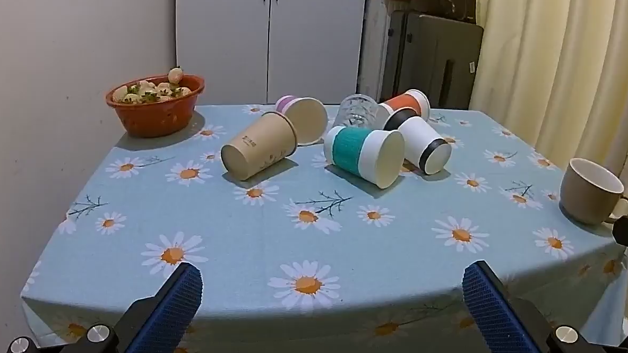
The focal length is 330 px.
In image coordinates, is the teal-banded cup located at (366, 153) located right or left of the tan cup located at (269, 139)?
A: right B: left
A
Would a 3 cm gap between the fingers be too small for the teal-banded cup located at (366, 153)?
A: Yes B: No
A
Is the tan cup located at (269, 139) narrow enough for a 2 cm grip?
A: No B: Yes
A
